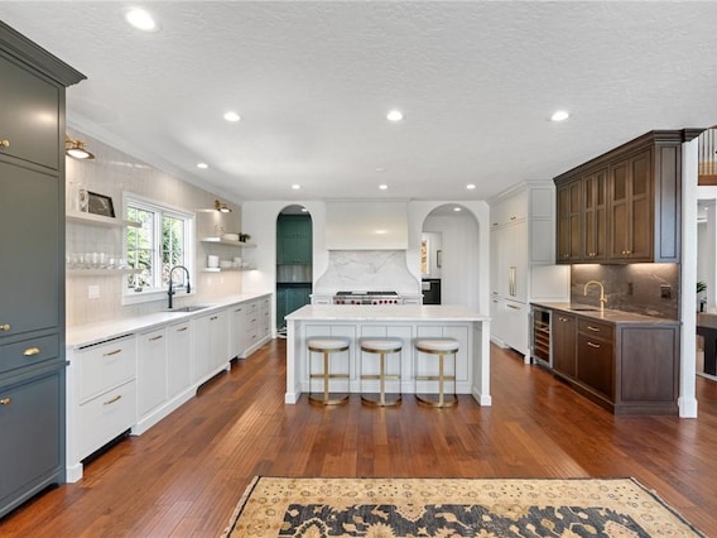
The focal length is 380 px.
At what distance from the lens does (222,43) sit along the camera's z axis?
202 centimetres

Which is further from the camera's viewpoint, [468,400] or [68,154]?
[468,400]

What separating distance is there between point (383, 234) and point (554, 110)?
3838mm

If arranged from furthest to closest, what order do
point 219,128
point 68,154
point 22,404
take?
point 219,128 → point 68,154 → point 22,404

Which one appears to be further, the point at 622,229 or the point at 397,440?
the point at 622,229

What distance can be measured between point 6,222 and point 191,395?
2.48m

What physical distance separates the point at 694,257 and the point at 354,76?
3.33 meters

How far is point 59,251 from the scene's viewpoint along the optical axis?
2.35 meters

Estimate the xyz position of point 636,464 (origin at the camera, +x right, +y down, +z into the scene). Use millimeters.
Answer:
(1881, 1316, 2554)

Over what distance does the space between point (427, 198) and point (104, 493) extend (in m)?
5.72

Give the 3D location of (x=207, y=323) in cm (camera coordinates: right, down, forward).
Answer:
(-170, 62, 438)

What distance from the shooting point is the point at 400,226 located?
6.47m

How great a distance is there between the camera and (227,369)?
5001 millimetres

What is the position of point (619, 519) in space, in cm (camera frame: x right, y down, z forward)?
(136, 131, 197)

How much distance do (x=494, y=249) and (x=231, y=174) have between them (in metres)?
4.44

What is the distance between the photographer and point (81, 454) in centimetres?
248

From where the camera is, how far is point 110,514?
2096mm

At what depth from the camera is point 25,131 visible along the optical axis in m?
2.12

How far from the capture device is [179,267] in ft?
14.9

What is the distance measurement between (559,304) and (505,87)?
336cm

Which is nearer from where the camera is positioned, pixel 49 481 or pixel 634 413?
pixel 49 481

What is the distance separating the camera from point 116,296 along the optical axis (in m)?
3.54

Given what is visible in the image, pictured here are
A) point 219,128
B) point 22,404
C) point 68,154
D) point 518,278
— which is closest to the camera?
point 22,404
